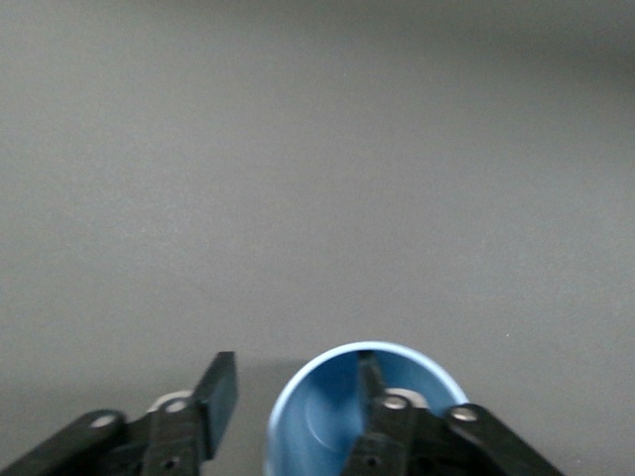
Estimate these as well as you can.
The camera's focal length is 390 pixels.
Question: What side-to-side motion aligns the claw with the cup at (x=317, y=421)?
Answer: Right by 0.9 cm.

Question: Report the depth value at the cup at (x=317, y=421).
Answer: 19.9 cm.

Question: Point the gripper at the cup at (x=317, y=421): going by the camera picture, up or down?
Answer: Down.

